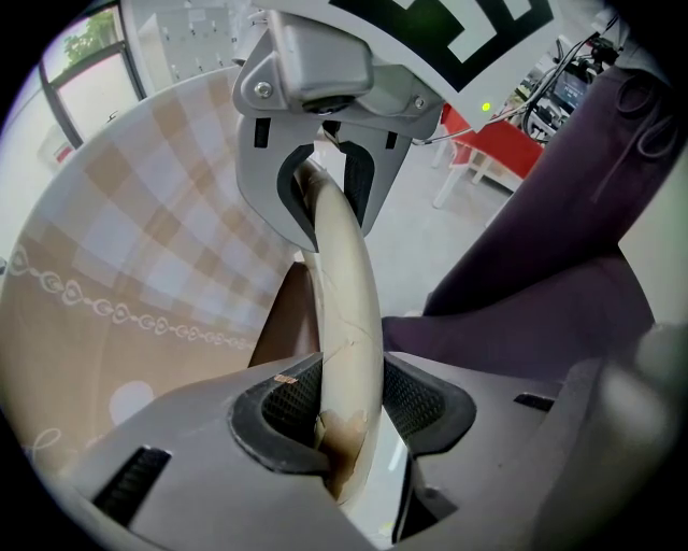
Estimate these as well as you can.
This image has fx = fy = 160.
[INFO] the point at (409, 299) camera depth: 81 centimeters
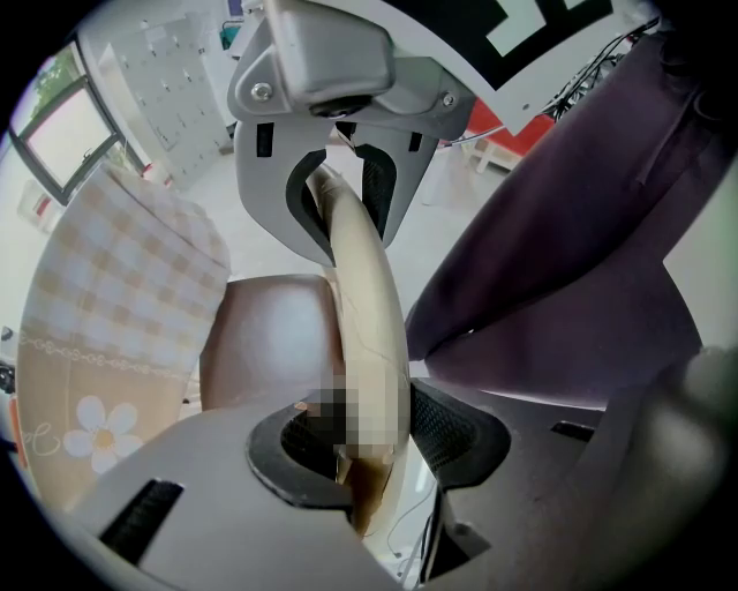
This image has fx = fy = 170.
[INFO] the point at (377, 148) camera depth: 7 centimeters
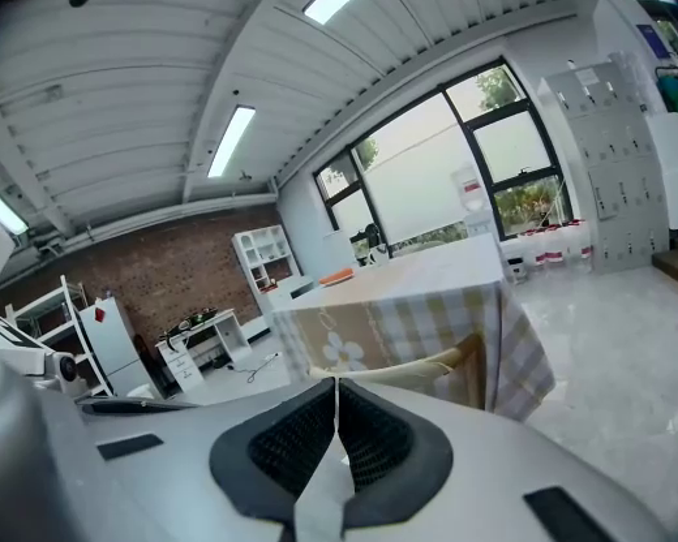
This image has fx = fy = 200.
[INFO] the point at (218, 124) camera depth: 188 centimeters
